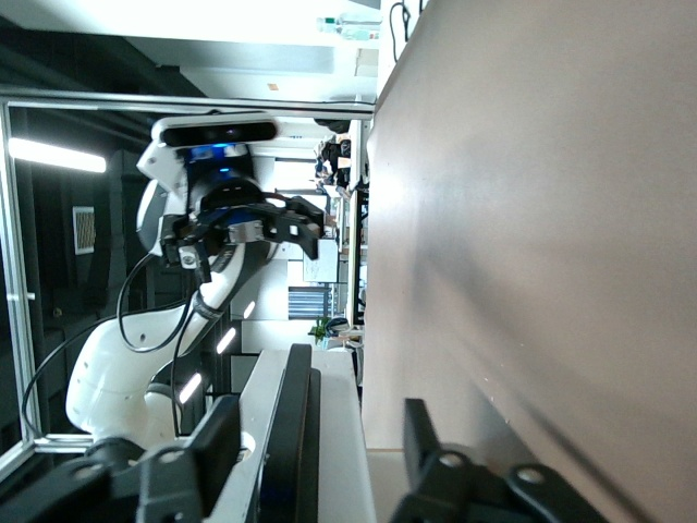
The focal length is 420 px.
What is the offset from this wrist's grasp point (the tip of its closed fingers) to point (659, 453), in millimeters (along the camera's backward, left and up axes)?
(-3, -134, -16)

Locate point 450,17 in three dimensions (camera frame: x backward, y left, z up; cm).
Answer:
(-49.4, -11.7, 29.0)

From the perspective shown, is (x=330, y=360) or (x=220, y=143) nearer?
(x=330, y=360)

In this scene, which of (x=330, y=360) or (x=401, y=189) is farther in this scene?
(x=401, y=189)

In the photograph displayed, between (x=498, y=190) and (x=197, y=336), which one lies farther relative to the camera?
(x=197, y=336)

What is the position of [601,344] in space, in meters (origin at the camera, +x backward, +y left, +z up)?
(-0.204, -0.122, -0.040)

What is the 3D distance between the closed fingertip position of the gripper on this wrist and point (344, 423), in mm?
56

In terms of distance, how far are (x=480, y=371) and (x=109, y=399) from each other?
0.504 meters

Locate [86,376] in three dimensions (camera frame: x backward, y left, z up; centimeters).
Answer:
(-58.1, 36.9, -15.8)

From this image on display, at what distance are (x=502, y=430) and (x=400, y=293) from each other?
479 millimetres

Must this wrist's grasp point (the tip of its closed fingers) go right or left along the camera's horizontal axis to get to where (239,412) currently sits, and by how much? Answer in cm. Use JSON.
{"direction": "left", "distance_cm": 2.9}

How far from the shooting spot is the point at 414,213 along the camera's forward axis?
2.229 ft

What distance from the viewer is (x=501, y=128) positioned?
334 mm

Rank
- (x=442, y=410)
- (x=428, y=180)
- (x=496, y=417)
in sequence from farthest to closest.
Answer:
(x=428, y=180), (x=442, y=410), (x=496, y=417)

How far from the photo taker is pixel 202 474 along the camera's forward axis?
0.118 metres

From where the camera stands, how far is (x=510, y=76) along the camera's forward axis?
32.0 centimetres

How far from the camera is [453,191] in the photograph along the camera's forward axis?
465 millimetres

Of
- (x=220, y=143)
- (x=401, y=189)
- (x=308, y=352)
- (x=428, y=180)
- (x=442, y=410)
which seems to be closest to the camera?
(x=308, y=352)

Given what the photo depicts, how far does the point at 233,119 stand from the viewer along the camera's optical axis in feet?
1.318

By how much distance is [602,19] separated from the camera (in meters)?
0.210

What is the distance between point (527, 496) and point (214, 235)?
378 millimetres

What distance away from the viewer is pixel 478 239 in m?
0.382

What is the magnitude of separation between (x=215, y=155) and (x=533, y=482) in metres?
0.398

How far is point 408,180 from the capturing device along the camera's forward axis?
2.397 feet

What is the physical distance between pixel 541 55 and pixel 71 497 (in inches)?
12.52

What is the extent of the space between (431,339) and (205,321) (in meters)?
0.298

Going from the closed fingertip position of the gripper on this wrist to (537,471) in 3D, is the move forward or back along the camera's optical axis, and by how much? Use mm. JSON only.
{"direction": "back", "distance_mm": 59}
